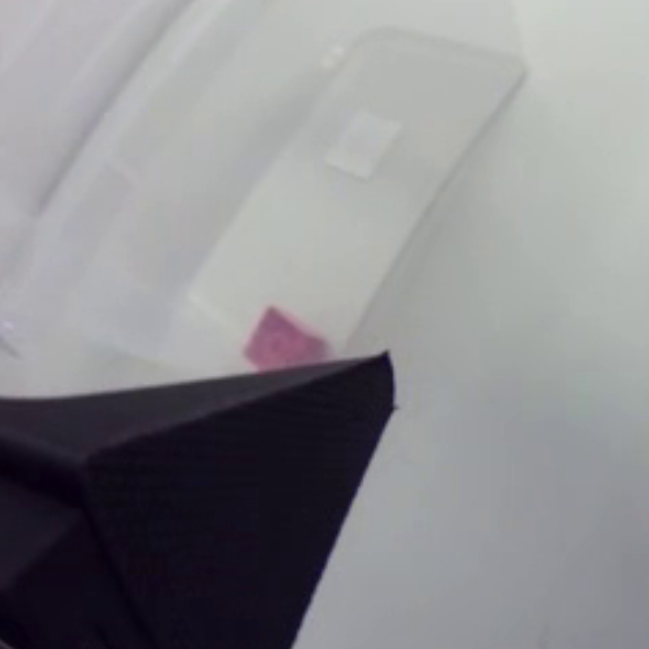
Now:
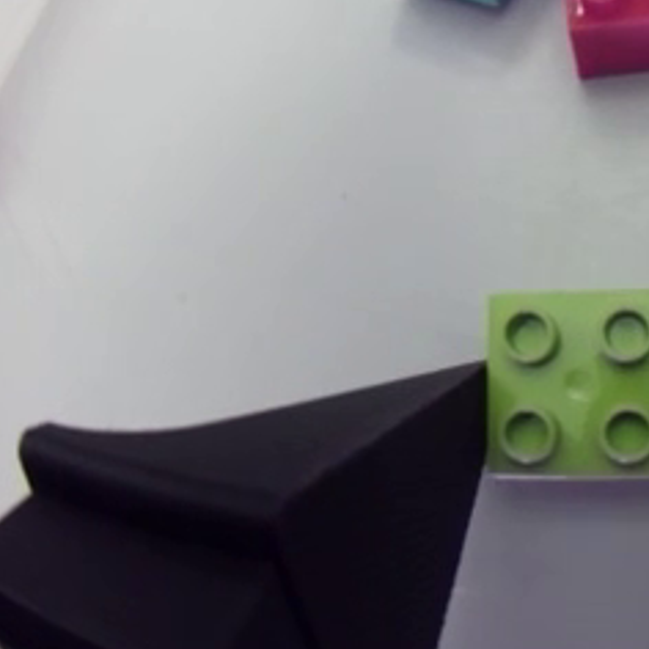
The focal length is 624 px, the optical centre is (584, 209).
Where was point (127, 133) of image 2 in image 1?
[554, 433]
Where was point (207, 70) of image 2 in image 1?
[629, 402]
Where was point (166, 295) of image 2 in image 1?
[611, 559]
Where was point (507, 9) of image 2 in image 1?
out of view
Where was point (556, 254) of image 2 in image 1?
out of view
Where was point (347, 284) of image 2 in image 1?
out of view
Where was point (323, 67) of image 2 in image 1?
out of view
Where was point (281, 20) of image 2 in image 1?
out of view
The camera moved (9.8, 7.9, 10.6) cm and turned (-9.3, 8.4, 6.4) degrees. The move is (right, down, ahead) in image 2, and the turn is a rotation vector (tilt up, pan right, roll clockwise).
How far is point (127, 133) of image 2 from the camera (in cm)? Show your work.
In image 1: (554, 433)
Lens distortion: too large to triangulate
Depth ≈ 15.3 cm
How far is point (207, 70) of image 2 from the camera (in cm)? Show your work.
In image 1: (629, 402)
Lens distortion: too large to triangulate
Depth ≈ 15.5 cm
